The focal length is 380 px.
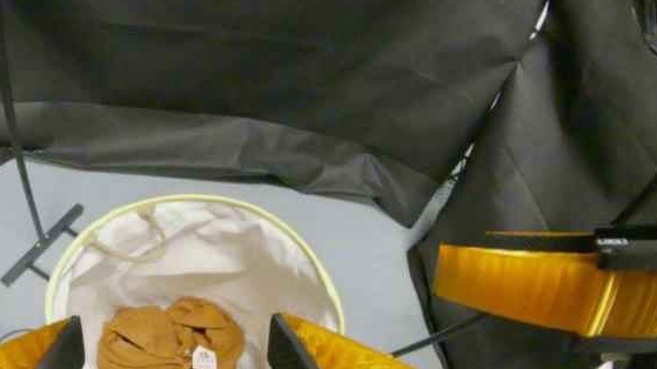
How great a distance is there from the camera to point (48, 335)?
101 millimetres

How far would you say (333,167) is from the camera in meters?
1.107

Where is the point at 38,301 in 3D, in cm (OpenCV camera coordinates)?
(-60.6, 31.7, 61.9)

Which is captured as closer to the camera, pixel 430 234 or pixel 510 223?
pixel 510 223

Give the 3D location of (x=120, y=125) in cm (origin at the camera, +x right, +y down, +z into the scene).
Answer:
(-49.3, -16.3, 80.2)

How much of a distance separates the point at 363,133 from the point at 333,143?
0.092 metres

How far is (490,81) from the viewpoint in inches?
38.99

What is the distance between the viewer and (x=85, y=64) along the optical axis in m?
0.670

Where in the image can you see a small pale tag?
(203,357)

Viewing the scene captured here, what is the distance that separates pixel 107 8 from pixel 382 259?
1.052 m

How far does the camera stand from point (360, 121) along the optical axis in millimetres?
1014

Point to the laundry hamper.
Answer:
[194, 249]

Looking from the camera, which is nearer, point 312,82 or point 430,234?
point 312,82

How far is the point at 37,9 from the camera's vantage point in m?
0.531

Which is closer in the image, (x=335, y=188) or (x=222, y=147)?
(x=222, y=147)

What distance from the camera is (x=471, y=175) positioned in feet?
3.636

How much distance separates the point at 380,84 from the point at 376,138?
18.8cm

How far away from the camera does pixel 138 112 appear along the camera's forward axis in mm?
809

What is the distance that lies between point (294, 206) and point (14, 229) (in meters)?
0.762
